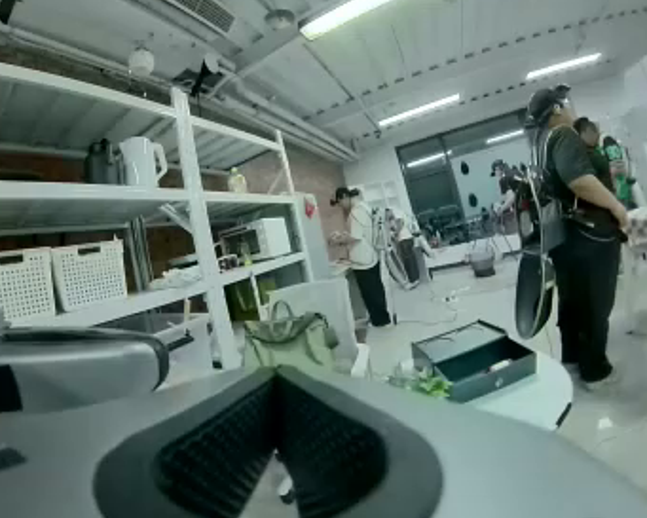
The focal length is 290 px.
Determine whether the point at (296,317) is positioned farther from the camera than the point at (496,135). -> No.
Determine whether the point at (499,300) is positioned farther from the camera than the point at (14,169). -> Yes.
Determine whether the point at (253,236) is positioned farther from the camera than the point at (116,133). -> Yes.
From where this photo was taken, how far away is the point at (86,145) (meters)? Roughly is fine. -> 1.1
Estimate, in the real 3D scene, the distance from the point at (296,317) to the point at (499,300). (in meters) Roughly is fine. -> 2.6
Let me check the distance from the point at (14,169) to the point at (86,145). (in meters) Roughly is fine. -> 0.4
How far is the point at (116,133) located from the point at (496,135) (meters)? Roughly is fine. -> 5.4
